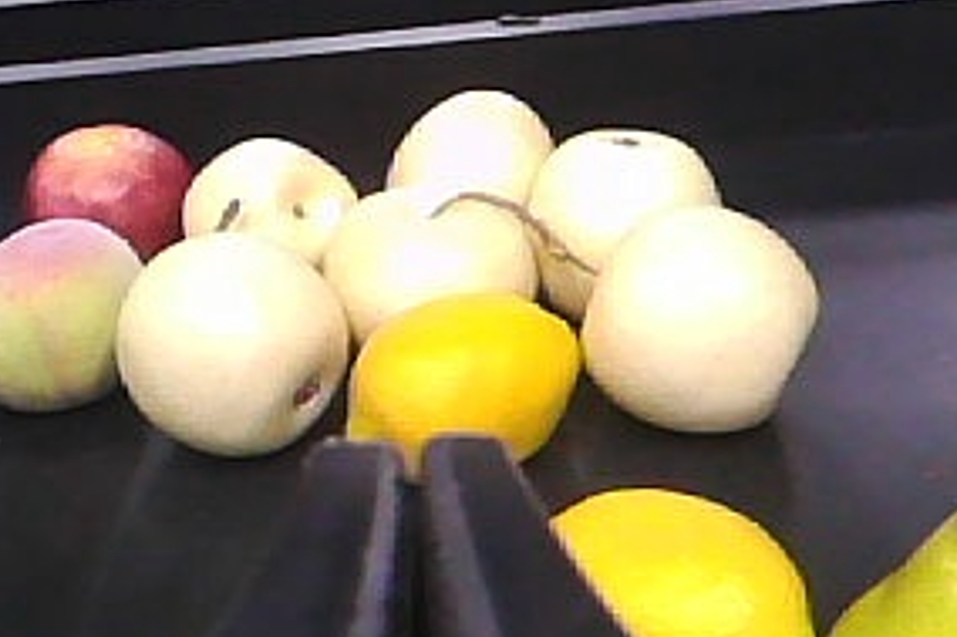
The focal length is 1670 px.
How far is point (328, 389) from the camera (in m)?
0.63
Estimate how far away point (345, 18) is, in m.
0.91
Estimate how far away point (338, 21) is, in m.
0.92
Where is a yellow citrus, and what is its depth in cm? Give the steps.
Pixel: (466, 365)
Opposite edges: (352, 377), (577, 377)
Apparent span = 577 - 352 = 225 px
Physical span ~ 8.0 cm
Depth = focal length * physical span / apparent span = 1670 * 8.0 / 225 = 59.4 cm
